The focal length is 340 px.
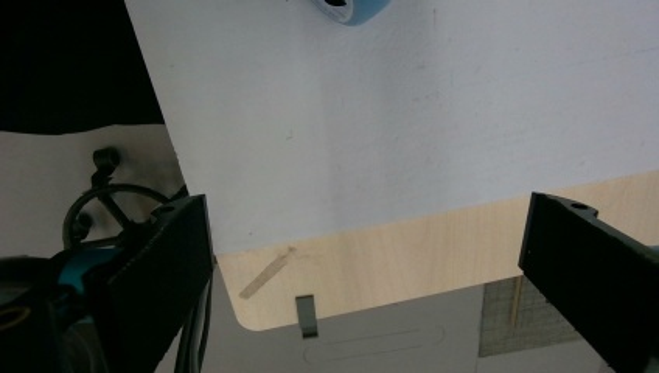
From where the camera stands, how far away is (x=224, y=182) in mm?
308

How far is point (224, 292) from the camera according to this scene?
3.866 ft

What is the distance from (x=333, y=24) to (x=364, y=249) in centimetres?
22.9

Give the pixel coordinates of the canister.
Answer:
(347, 8)

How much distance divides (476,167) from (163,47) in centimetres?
29.8

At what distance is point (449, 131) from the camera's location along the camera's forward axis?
31.6cm

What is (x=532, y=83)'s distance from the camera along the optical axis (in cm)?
31.0

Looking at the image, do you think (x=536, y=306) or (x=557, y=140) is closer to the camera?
(x=557, y=140)

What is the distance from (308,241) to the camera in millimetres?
363

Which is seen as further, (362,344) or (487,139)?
(362,344)

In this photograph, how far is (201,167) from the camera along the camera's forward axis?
30.1 centimetres

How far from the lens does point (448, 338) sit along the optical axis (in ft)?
4.539

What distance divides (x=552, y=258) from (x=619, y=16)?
13.25 inches

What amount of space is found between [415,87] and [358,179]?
0.319 ft

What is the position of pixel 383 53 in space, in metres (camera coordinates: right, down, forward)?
(0.046, -0.112, 0.285)

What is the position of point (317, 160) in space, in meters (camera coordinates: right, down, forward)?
(-0.010, -0.023, 0.311)

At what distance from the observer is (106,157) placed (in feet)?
2.962
